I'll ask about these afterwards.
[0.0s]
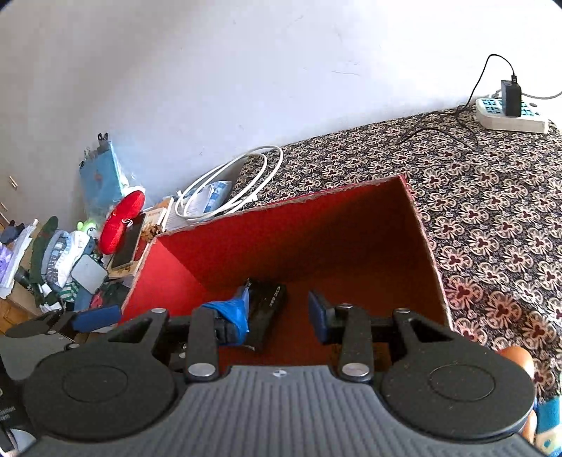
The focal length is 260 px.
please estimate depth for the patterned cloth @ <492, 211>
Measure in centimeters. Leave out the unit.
26.8
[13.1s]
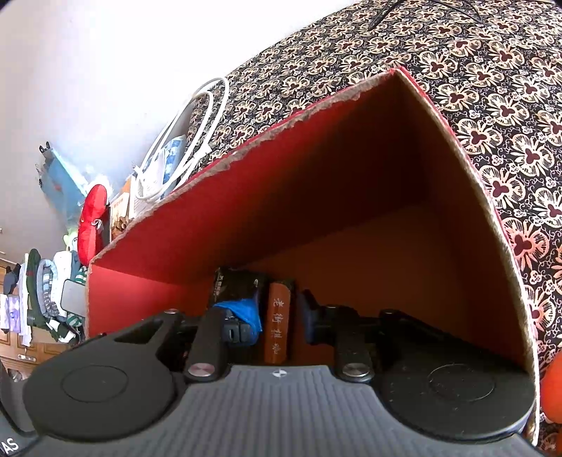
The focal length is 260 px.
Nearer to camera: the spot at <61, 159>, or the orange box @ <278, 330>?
orange box @ <278, 330>
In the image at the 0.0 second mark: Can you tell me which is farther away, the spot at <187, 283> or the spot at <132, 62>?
spot at <132, 62>
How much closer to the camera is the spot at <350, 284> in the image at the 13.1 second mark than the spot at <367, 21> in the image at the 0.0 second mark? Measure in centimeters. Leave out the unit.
18.3
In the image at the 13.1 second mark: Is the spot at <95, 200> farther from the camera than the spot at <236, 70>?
Yes
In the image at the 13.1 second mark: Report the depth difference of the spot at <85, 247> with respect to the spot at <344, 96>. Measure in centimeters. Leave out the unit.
38.9
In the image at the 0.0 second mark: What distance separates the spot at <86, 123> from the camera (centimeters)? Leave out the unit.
61.9
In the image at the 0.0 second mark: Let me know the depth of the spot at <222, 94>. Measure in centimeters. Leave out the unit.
54.7
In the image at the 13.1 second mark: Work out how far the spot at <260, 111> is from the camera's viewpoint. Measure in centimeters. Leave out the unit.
33.3
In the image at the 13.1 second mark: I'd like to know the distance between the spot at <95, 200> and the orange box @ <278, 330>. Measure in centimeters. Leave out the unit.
55.4
